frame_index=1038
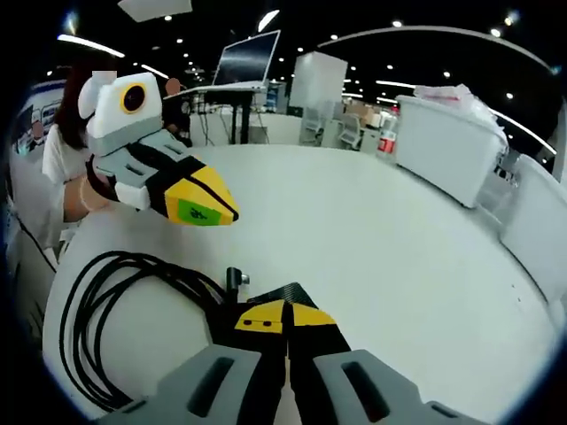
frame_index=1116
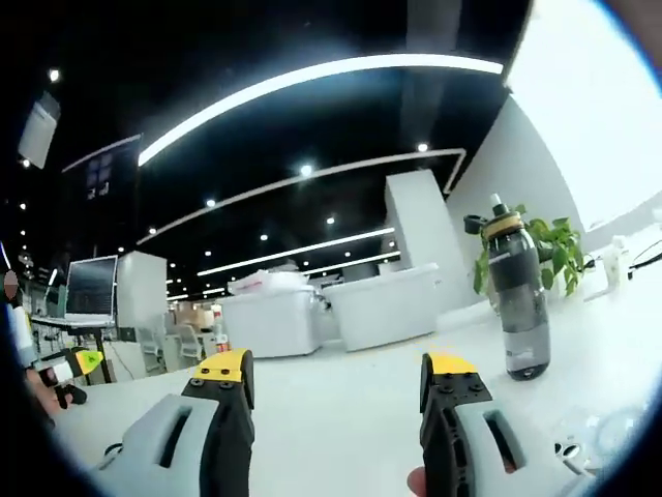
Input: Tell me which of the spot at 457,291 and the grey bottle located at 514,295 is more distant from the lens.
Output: The spot at 457,291
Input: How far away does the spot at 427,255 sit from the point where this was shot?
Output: 265.1 cm
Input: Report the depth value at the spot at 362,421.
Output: 21.7 cm
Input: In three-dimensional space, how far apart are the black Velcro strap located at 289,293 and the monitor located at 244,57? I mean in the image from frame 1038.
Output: 77.8 cm
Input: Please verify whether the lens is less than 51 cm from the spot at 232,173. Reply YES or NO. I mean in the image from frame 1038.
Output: YES
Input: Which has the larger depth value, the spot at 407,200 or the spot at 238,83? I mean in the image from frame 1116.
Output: The spot at 407,200
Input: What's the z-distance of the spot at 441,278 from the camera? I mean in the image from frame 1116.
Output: 255.0 cm
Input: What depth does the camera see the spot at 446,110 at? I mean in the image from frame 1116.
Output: 206.3 cm
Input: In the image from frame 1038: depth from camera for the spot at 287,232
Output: 18.9 cm
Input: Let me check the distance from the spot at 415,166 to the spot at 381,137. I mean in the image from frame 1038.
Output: 17.5 cm
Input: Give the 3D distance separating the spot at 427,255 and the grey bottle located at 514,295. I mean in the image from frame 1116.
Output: 261.4 cm
